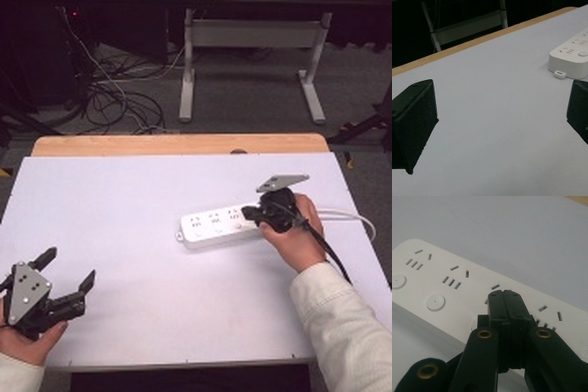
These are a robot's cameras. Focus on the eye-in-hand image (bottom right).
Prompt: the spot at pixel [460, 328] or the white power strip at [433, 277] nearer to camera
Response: The spot at pixel [460, 328].

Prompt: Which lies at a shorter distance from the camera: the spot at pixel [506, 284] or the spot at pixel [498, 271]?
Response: The spot at pixel [506, 284].

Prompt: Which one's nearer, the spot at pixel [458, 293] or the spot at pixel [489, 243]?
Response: The spot at pixel [458, 293].

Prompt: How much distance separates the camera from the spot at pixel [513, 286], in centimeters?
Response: 15.1 centimetres.

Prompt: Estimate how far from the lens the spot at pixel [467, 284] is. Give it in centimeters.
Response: 15.0 centimetres.

